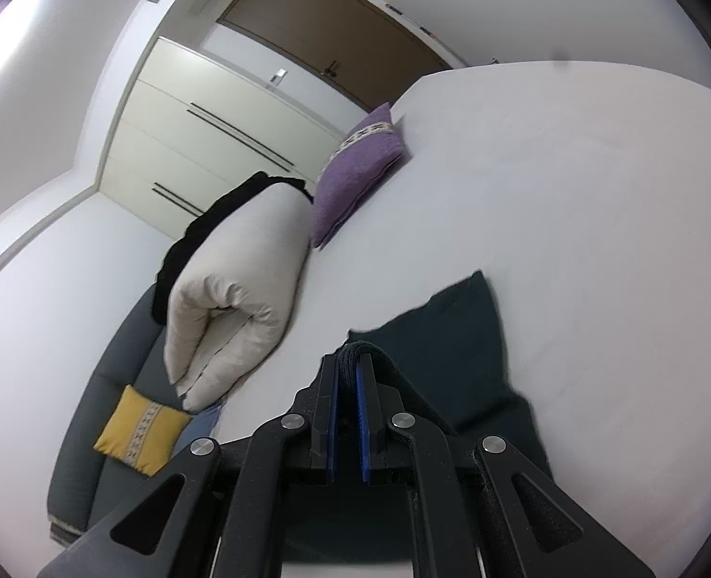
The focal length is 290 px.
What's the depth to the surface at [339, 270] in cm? I'd say 86.1 cm.
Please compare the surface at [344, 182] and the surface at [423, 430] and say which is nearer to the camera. The surface at [423, 430], I think.
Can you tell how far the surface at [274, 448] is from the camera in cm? Looks like 6.5 cm.
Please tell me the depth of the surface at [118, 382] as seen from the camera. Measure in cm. Around 141.8 cm.
